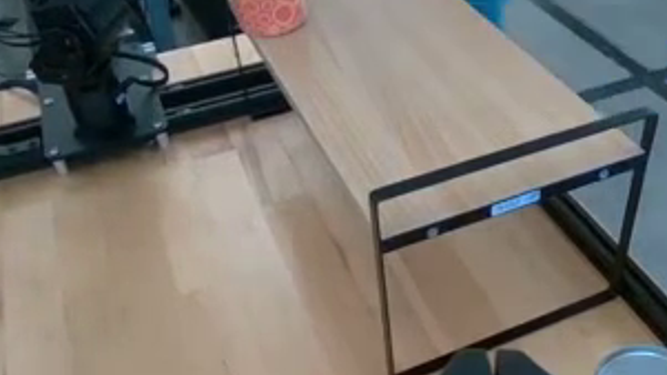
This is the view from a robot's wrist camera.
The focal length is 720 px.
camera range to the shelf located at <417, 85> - 57 cm
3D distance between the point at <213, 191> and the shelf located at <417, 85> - 26 cm
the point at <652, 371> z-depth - 39 cm
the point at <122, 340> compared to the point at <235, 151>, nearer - the point at <122, 340>
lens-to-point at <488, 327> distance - 55 cm
